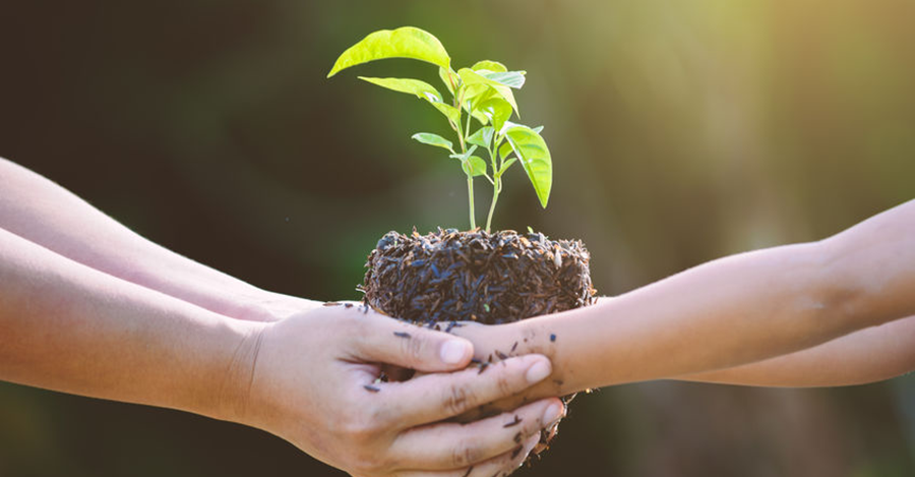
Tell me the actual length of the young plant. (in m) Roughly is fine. 0.12 meters.
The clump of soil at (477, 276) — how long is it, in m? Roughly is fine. 0.11 meters.
